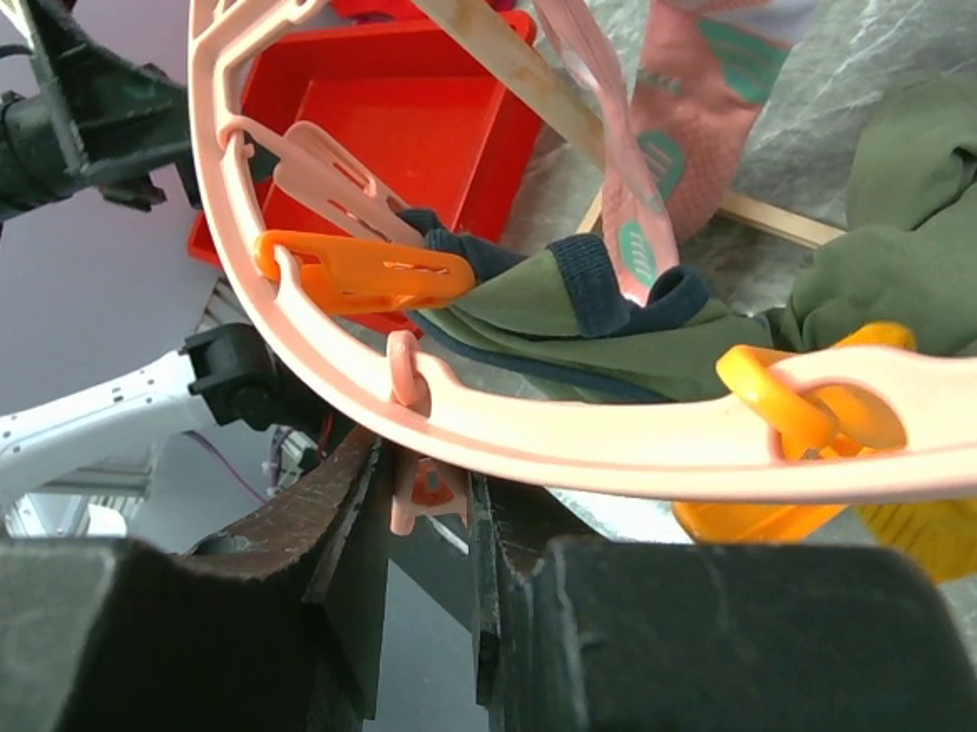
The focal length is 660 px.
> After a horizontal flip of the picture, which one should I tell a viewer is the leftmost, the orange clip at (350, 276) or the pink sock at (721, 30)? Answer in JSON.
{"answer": "the pink sock"}
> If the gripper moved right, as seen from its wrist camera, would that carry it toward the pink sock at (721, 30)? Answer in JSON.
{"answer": "yes"}
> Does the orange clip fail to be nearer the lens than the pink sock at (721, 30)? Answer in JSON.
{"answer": "no"}
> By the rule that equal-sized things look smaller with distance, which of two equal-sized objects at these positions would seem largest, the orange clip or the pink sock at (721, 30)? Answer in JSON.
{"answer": "the orange clip"}
